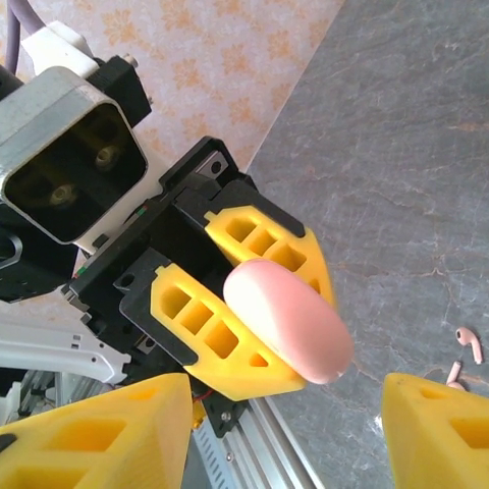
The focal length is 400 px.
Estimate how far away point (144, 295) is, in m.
0.146
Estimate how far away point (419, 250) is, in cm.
42.2
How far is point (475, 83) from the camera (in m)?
0.441
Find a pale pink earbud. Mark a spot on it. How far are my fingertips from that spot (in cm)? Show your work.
Where the fingertips would meet: pixel (286, 390), depth ≈ 9.3 cm
Pale pink earbud: pixel (466, 336), depth ≈ 34.6 cm
Forward = object depth - fingertip depth = 34.6 - 9.3 = 25.3 cm
Right of the fingertips ≈ 15.8 cm
Down from the fingertips ≈ 4.8 cm
Straight-line distance = sqrt(forward^2 + right^2 + down^2) = sqrt(25.3^2 + 15.8^2 + 4.8^2) = 30.2 cm
